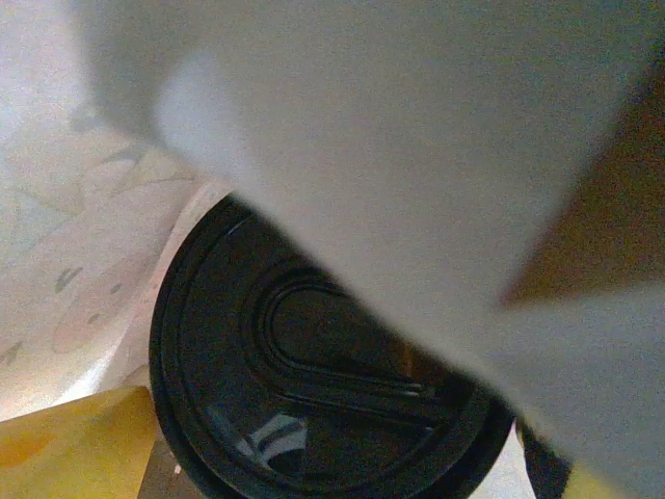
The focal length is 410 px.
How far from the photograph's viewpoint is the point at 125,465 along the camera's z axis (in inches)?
3.19

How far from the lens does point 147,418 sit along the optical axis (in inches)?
3.53

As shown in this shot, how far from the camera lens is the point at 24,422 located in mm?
73

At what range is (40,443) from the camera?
2.65 inches

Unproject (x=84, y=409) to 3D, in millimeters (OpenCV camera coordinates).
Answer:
(-47, 30, 78)

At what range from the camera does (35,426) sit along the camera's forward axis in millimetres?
71

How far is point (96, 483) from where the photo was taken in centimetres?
7.2

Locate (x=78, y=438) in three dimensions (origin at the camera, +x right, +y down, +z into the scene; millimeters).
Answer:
(-42, 31, 68)

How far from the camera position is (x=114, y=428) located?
0.078m

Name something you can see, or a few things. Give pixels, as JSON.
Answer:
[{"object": "takeout coffee", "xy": [312, 395]}]

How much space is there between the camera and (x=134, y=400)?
0.277ft
